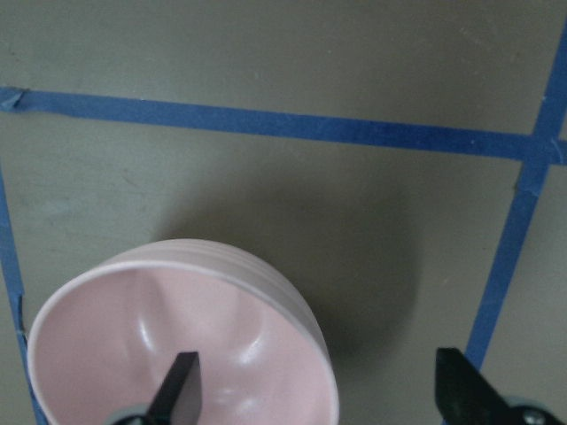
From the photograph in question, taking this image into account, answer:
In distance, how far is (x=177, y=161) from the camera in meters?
0.179

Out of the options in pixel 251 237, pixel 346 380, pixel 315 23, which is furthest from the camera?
pixel 346 380

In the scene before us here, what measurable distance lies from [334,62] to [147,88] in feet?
0.250

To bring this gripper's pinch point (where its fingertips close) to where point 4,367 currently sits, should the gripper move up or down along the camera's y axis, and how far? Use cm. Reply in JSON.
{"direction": "down", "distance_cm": 3.3}

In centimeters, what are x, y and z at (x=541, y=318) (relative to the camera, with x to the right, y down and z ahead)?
(11.9, 4.9, 19.0)

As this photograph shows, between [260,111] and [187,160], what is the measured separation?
3.9 centimetres

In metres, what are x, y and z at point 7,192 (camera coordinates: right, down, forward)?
(-0.131, -0.010, 0.194)

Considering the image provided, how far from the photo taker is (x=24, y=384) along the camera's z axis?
245mm

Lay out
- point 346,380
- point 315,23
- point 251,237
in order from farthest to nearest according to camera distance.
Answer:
1. point 346,380
2. point 251,237
3. point 315,23

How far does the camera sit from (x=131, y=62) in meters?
0.165

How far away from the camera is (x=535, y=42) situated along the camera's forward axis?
147mm

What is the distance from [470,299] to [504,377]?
5.1 cm

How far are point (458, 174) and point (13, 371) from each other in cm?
26.6

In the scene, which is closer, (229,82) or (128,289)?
(229,82)

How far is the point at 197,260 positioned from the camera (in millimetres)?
138

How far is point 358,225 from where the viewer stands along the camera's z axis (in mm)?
181

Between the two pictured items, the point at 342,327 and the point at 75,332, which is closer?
the point at 75,332

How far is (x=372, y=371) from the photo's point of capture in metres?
0.212

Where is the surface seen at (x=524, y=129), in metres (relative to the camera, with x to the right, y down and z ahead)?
(0.093, -0.033, 0.159)

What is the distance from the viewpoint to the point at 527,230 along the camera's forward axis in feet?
0.573

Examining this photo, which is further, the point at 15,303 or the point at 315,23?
the point at 15,303

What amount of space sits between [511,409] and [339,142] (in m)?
0.108

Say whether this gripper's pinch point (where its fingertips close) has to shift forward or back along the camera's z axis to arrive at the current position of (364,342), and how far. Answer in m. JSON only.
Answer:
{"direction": "forward", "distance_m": 0.045}

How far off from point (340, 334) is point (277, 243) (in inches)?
2.30

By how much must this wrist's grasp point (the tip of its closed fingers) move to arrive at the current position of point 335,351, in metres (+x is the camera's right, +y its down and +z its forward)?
(0.014, 0.012, 0.049)

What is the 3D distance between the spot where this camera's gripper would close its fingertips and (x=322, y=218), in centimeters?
6.0

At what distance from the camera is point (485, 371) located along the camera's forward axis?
20.5 centimetres
